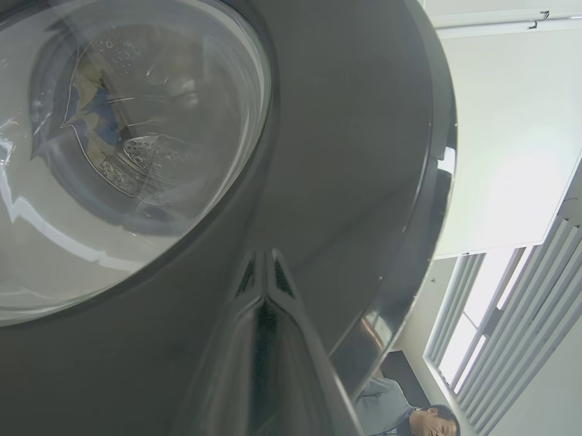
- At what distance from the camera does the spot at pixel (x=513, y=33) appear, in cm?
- 89.4cm.
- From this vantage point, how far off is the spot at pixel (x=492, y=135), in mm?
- 1064mm.
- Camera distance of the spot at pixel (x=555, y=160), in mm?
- 1153mm.
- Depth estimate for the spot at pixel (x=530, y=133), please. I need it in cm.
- 107.8cm.
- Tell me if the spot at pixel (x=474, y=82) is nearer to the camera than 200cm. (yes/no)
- Yes.
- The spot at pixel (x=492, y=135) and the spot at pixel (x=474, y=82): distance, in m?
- 0.214m.
